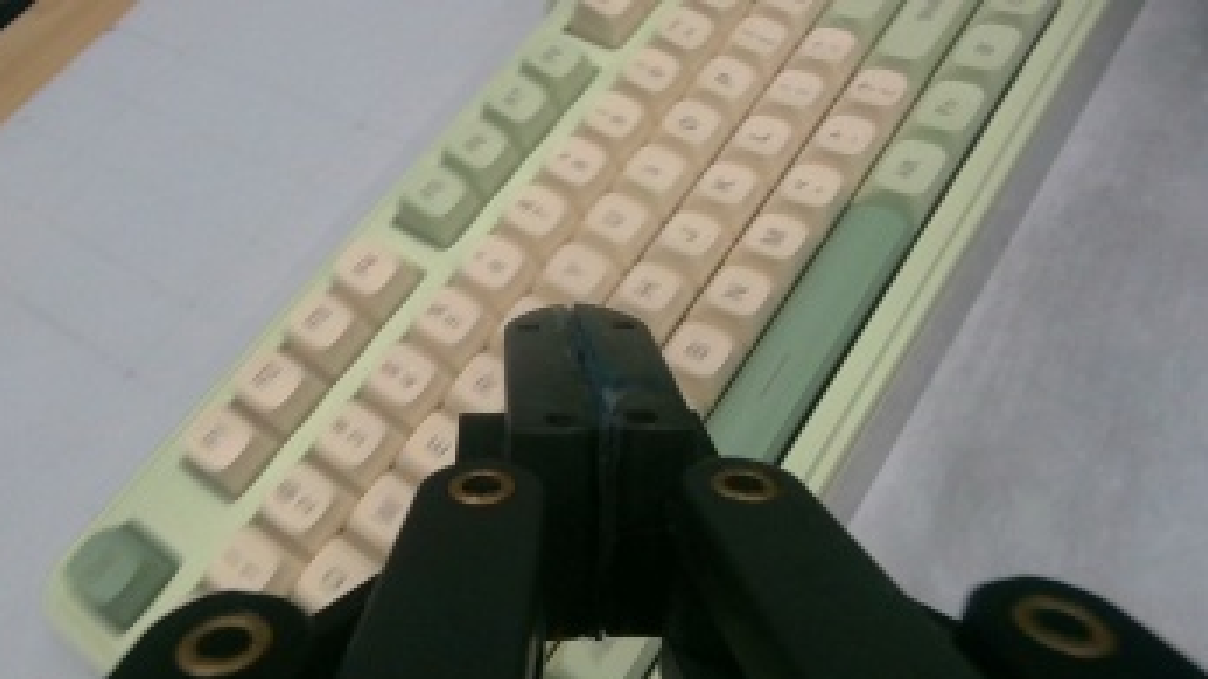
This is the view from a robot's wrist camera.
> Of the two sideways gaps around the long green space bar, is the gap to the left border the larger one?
yes
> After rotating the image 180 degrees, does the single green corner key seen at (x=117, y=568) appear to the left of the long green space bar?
no
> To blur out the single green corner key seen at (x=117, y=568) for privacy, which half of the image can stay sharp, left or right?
right
